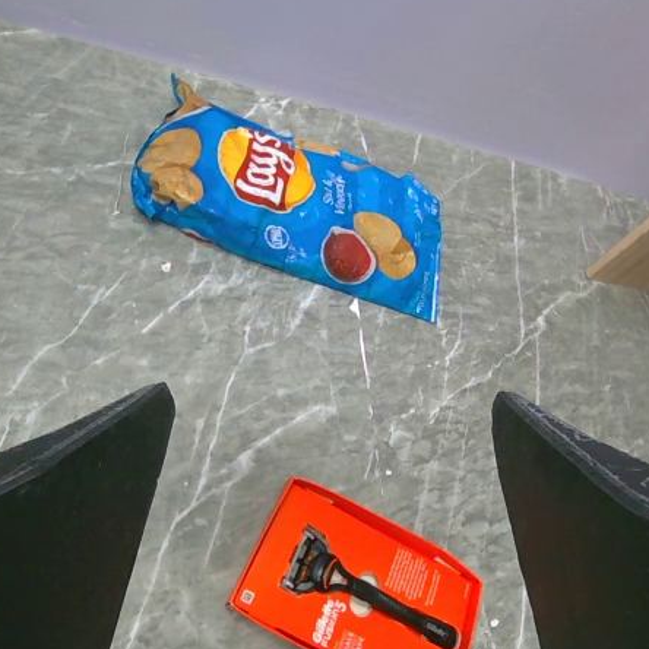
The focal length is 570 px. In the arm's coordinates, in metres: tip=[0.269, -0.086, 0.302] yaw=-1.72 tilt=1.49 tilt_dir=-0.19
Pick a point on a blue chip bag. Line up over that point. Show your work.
Blue chip bag: at (306, 209)
Where the gripper would land: (165, 591)
Error right in the image ≈ 0.061 m
Error up in the image ≈ 0.333 m
Image right, in the arm's axes = (cos(yaw), sin(yaw)) = (cos(-1.72), sin(-1.72)) = (-0.149, -0.989)
Image up, in the arm's axes = (-sin(yaw), cos(yaw)) = (0.989, -0.149)
Move = error right × image right + error up × image up = 0.061 × (-0.149, -0.989) + 0.333 × (0.989, -0.149) = (0.320, -0.110) m
Goal = tip + move = (0.269, -0.086) + (0.320, -0.110) = (0.589, -0.196) m
Length of the move = √(0.320² + (-0.110)²) = 0.338 m
Lined up to begin with (within 0.02 m)? 0.338 ≥ 0.02, so no
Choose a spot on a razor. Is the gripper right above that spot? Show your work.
Razor: at (316, 570)
Where the gripper would land: (165, 591)
Error right in the image ≈ 0.098 m
Error up in the image ≈ 0.019 m
Image right, in the arm's axes = (cos(yaw), sin(yaw)) = (cos(-1.72), sin(-1.72)) = (-0.149, -0.989)
Image up, in the arm's axes = (-sin(yaw), cos(yaw)) = (0.989, -0.149)
Move = error right × image right + error up × image up = 0.098 × (-0.149, -0.989) + 0.019 × (0.989, -0.149) = (0.004, -0.100) m
Goal = tip + move = (0.269, -0.086) + (0.004, -0.100) = (0.273, -0.186) m
Length of the move = √(0.004² + (-0.100)²) = 0.100 m
Lined up (within 0.02 m)? 0.100 ≥ 0.02, so no
